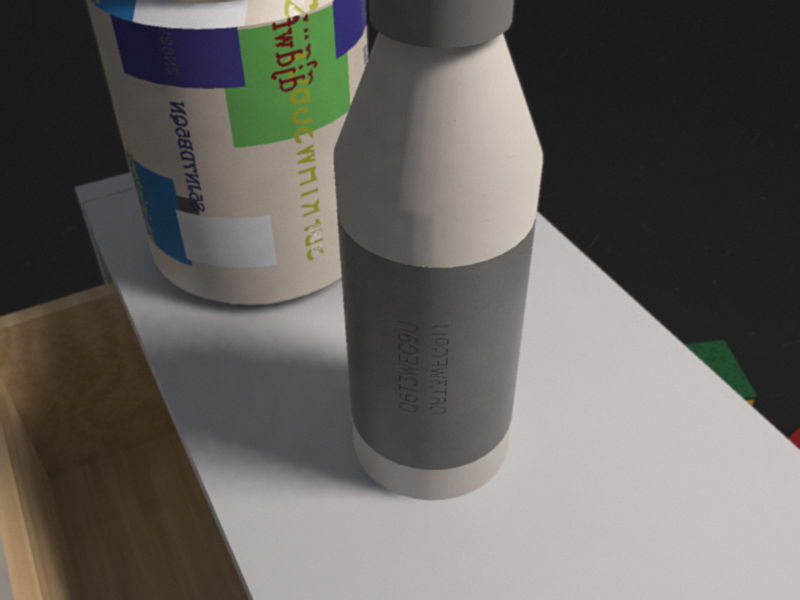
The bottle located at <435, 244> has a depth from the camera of 0.190 m.
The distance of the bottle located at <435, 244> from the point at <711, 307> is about 0.635 m.
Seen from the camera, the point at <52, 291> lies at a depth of 0.788 m.
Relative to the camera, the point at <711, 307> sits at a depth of 0.764 m.
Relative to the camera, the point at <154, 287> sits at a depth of 0.328 m.
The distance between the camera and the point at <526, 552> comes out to 0.241 m.
